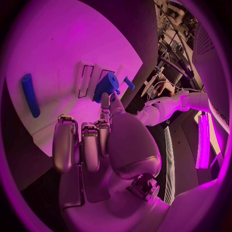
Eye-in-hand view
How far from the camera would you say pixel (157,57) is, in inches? 13.9 inches
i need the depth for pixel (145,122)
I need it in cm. 30.8 centimeters
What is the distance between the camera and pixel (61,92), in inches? 3.4 inches
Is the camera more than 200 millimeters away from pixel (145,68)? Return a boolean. True
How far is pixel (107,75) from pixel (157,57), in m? 0.510 meters
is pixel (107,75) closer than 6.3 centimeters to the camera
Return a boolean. False
